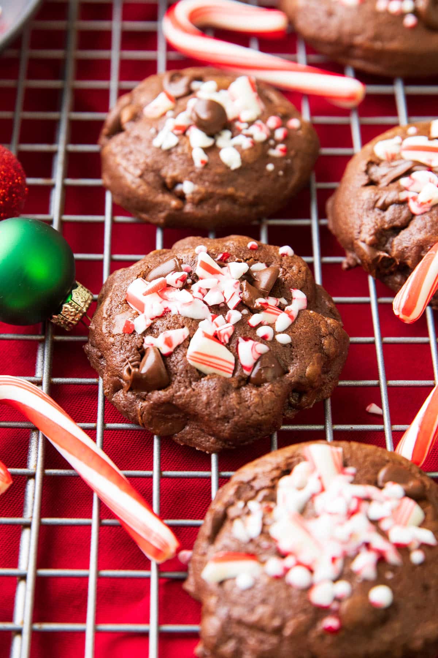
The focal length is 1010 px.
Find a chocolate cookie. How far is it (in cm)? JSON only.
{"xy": [215, 340], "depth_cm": 26.8}
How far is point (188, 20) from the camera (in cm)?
33.6
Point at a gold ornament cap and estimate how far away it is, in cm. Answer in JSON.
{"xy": [73, 307], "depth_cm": 28.1}
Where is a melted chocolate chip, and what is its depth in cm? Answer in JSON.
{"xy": [388, 171], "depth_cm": 29.8}
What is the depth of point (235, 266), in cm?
27.7
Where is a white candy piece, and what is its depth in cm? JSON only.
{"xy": [230, 567], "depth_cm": 24.1}
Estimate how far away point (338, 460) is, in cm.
25.4
